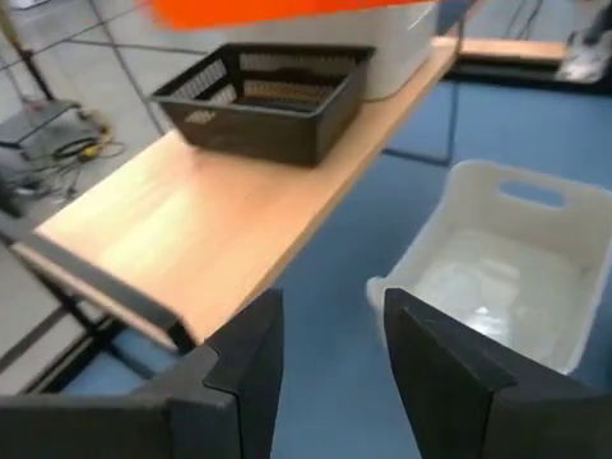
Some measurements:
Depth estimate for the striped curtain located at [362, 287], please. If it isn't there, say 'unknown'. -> unknown
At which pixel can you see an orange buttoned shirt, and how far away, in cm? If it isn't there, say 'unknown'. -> unknown
Where in the image can you see a black basket? If it isn't there, say 'unknown'. -> [264, 94]
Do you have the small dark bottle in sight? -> no
